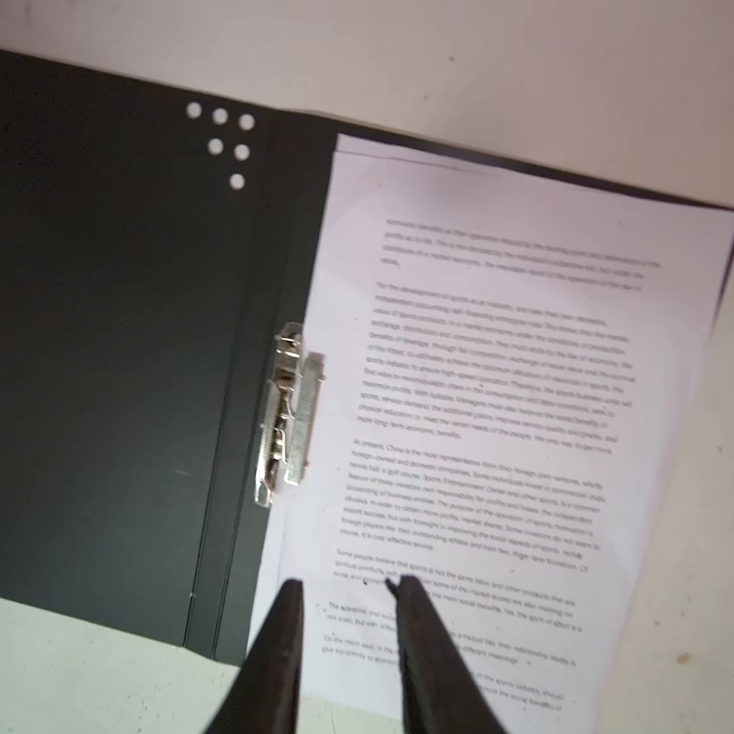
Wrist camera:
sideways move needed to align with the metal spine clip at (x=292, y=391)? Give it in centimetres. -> Approximately 3.0 centimetres to the left.
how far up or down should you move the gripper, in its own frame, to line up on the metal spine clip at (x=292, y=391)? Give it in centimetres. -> Move 3.2 centimetres down.
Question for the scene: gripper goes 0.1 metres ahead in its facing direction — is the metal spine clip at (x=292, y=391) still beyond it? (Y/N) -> Y
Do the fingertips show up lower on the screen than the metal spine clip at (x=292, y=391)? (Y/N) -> Y.
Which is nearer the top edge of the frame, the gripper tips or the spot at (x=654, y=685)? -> The gripper tips are nearer the top of the frame than the spot at (x=654, y=685).
